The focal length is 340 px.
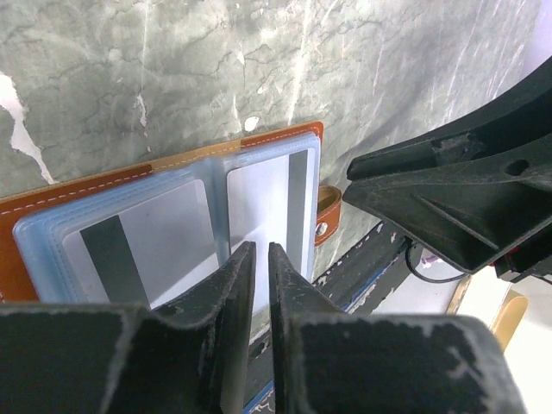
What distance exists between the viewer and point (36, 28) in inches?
3.59

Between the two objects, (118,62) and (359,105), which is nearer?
(118,62)

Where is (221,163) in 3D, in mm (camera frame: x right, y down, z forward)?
(-22, -19, 140)

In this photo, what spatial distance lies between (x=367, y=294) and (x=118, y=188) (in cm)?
27.1

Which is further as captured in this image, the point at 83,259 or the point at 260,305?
the point at 260,305

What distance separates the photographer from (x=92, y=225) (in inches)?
4.28

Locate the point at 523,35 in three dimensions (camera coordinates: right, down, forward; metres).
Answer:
(0.318, -0.223, 0.429)

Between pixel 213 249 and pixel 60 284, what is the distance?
0.203 ft

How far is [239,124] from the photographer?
15.2 centimetres

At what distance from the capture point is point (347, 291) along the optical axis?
0.301 meters

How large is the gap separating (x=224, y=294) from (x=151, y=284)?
58mm

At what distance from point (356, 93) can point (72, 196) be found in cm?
16.7

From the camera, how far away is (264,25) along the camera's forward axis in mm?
143

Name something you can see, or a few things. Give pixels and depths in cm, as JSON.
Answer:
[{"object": "pale striped card", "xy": [147, 235], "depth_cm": 12.5}]

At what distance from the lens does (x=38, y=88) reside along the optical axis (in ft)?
0.314

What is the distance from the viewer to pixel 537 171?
5.20 inches

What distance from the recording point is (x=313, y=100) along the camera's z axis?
7.18 inches

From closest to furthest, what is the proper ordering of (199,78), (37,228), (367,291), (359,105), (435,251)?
(37,228)
(199,78)
(435,251)
(359,105)
(367,291)
